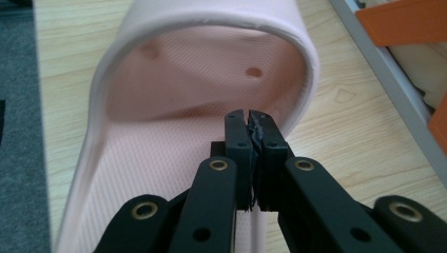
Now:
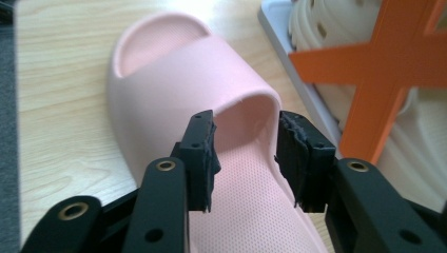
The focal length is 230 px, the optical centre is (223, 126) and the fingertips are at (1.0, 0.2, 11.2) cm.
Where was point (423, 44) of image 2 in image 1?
out of view
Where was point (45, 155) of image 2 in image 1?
[74, 130]
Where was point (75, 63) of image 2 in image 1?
[104, 22]
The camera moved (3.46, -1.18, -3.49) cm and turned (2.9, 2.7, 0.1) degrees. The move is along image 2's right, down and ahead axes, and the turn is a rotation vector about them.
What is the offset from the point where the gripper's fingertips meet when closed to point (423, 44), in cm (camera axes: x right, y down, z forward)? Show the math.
Same point in image 1: out of view, so can't triangulate
Estimated depth ~ 12.9 cm
Right of the camera = (x - centre x) * depth / focal length = (423 - 223) * 12.9 / 230 = 11.2 cm
Down from the camera = (y - centre y) * depth / focal length = (44 - 126) * 12.9 / 230 = -4.6 cm
Offset = (right, down, depth) - fingertips = (11.2, -4.6, 12.9) - (1.0, 0.2, 11.2) = (10.2, -4.8, 1.7) cm
Between the fingers? no
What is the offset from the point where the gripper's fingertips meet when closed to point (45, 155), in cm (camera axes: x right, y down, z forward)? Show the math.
Same point in image 1: (74, 130)
Lens distortion: small
Corrected for the turn = (74, 130) rotated by (-2.9, -2.7, -0.1) degrees = (58, 142)
Disparity in x = 58 - 45 = 13 px
Pixels from centre = 58 - 223 = -165 px
Depth = (focal length * move right - pixels from centre * move ahead) / disparity = (230 * 3.46 - (-165) * (-3.49)) / 13 = (795.8 - 575.85) / 13 = 219.95 / 13 = 16.9 cm
Right of the camera = (x - centre x) * depth / focal length = (45 - 223) * 16.9 / 230 = -13.1 cm
Down from the camera = (y - centre y) * depth / focal length = (155 - 126) * 16.9 / 230 = 2.1 cm
Offset = (right, down, depth) - fingertips = (-13.1, 2.1, 16.9) - (1.0, 0.2, 11.2) = (-14.1, 1.9, 5.7) cm
Between the fingers? no
